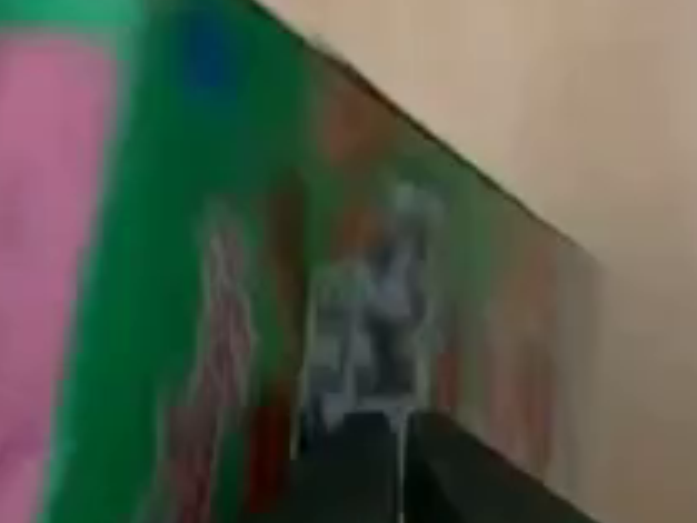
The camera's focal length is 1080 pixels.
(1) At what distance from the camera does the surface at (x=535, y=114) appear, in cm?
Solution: 19.6 centimetres
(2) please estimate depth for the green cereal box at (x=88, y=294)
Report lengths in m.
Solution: 0.073 metres
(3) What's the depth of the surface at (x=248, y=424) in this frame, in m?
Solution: 0.089 metres
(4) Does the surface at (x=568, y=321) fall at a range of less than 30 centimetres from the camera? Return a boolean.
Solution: True
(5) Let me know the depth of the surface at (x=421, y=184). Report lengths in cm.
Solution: 12.3 centimetres
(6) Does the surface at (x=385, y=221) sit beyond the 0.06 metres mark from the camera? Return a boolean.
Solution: True
